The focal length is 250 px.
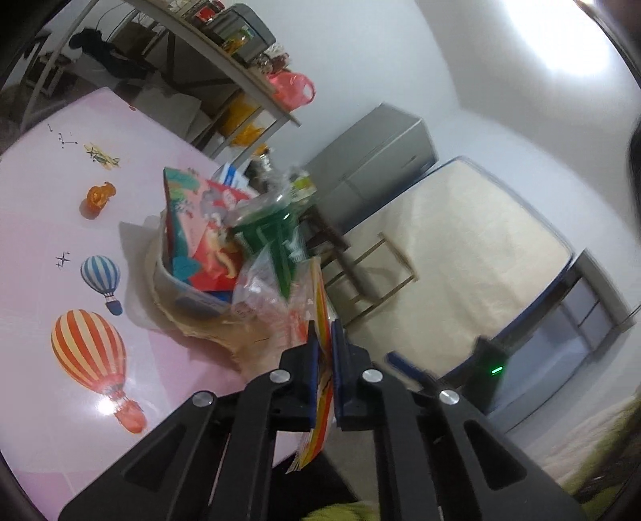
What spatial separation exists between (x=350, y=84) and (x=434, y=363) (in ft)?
8.313

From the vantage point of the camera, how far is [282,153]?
226.6 cm

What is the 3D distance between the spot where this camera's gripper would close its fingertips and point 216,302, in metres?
0.124

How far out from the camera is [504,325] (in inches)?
50.51

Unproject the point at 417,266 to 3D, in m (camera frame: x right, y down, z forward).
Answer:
(0.727, -0.023, 1.756)

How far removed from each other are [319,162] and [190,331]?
239.3 centimetres

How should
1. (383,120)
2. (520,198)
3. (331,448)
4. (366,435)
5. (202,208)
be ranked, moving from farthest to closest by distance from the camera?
(383,120), (520,198), (366,435), (331,448), (202,208)

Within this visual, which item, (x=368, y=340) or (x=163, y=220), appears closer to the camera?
(x=163, y=220)

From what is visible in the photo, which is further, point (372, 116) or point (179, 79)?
point (372, 116)

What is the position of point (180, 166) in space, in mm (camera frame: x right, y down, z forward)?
(-289, -212, 417)

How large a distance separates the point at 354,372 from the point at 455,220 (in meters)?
2.036

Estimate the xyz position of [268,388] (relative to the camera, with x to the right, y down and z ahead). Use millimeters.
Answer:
(-17, 38, 72)

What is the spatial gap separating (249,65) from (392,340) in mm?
1788

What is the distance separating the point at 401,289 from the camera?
5.713ft

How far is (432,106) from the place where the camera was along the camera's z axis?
2304 mm

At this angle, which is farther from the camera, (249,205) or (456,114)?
(456,114)

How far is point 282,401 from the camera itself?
0.072 metres

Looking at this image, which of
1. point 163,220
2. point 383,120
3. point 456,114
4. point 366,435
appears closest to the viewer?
point 163,220

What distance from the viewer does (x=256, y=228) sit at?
0.791ft

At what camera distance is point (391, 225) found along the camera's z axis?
6.656 ft

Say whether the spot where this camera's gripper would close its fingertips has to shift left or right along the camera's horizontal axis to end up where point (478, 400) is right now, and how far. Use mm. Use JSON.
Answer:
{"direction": "right", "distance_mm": 151}

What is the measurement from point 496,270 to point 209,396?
1892 millimetres

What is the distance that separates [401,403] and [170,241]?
0.681ft

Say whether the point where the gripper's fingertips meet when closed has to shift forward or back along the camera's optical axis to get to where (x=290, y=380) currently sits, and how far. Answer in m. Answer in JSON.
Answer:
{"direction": "back", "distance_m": 0.054}

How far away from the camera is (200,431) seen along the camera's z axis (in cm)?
5.1

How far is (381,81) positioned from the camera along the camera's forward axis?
6.437ft

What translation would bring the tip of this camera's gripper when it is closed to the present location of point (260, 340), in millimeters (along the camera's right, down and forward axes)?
(-60, 36, 105)
